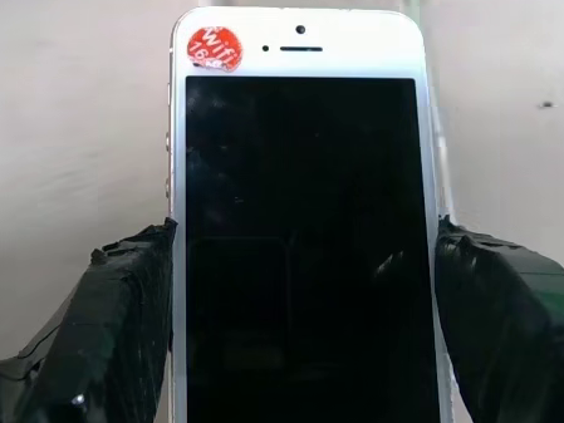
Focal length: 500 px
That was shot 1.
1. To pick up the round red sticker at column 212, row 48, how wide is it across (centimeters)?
The true width of the round red sticker at column 212, row 48 is 1.2 centimeters.
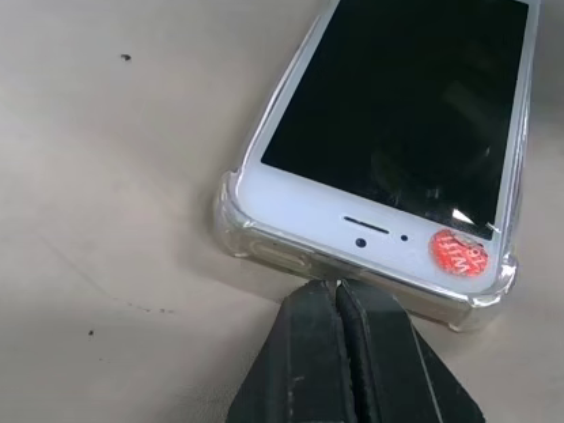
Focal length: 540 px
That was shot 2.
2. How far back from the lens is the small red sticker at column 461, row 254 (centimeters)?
The range from the camera to the small red sticker at column 461, row 254 is 10.8 centimeters.
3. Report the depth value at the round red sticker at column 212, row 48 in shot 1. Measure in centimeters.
Seen from the camera, the round red sticker at column 212, row 48 in shot 1 lies at a depth of 11.1 centimeters.
